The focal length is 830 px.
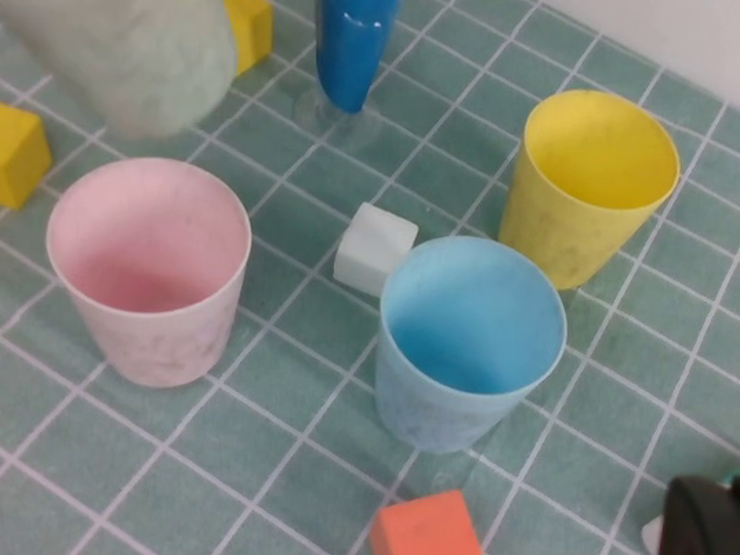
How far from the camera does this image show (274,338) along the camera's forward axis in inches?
17.35

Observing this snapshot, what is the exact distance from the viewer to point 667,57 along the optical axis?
603mm

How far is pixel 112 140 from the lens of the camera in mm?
494

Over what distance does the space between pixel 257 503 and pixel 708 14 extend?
434mm

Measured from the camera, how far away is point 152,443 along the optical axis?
400 mm

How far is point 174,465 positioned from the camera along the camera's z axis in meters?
0.40

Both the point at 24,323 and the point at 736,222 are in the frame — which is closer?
the point at 24,323

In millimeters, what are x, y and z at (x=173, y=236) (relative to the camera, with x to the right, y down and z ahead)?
(-91, -19, 388)

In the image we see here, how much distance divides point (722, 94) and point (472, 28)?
0.603 ft

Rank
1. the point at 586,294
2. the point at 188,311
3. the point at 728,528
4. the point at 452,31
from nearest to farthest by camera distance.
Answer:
1. the point at 728,528
2. the point at 188,311
3. the point at 586,294
4. the point at 452,31

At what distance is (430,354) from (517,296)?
6.8cm

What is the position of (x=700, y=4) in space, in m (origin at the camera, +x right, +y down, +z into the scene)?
(0.221, -0.182, 0.564)

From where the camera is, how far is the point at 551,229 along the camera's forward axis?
42.8cm

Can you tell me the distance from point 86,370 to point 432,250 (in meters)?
0.18

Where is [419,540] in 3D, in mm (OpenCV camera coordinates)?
(21, 112, 352)

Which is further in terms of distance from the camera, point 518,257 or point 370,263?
point 370,263

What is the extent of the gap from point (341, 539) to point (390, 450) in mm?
51

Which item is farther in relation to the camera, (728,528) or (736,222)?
(736,222)

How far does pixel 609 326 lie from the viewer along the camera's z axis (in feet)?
1.58

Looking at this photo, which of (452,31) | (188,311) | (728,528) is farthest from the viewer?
(452,31)

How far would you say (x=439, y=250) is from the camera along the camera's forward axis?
14.87 inches

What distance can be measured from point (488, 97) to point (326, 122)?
115mm

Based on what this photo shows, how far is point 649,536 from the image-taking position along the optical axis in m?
0.41
